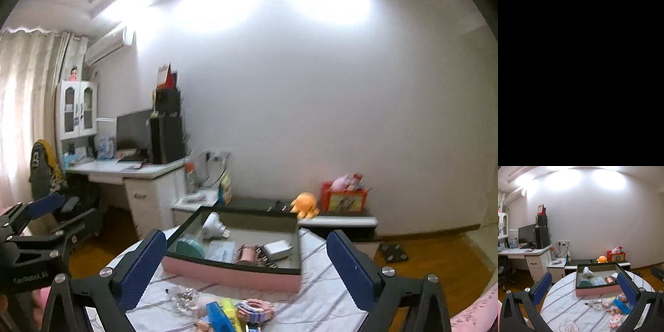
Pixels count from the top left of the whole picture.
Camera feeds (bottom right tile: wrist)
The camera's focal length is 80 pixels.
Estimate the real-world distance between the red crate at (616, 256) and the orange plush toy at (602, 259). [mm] That's roughly 299 mm.
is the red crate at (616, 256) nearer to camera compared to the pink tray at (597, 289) No.
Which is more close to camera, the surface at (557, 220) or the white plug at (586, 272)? I'd say the white plug at (586, 272).
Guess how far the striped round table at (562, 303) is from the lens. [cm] I'd say 26.4 cm.
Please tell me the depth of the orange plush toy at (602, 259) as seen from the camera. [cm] The orange plush toy at (602, 259) sits about 126.6 cm away.
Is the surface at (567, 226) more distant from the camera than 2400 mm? No.
